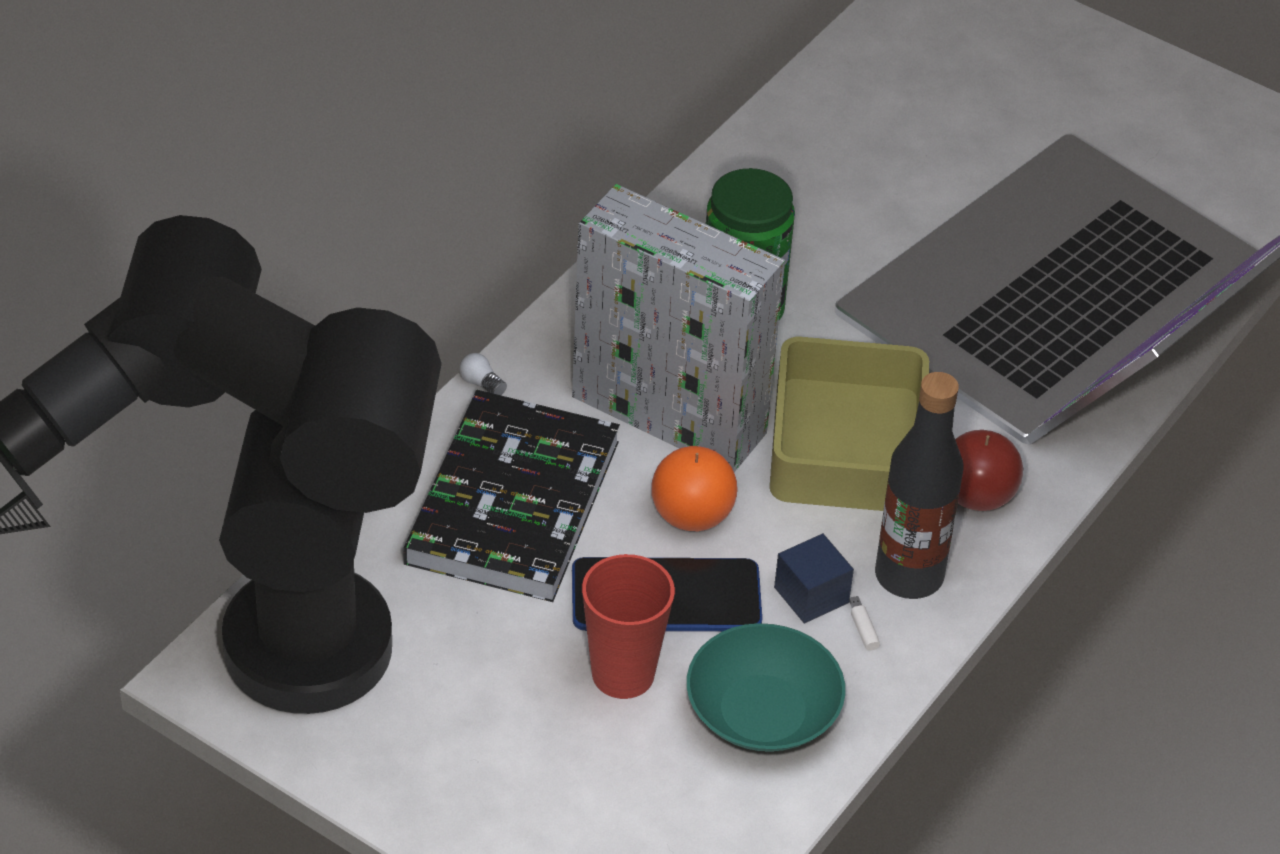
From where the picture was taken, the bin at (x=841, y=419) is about 2.80 metres away.
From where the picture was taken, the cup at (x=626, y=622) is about 2.50 metres away.
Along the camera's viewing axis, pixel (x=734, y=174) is 2.81 metres out.
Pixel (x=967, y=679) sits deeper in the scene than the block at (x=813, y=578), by 0.94 metres.
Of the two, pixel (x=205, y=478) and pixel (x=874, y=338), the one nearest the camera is pixel (x=874, y=338).
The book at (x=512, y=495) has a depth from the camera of 2.70 metres.
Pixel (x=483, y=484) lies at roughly 2.71 metres from the camera.
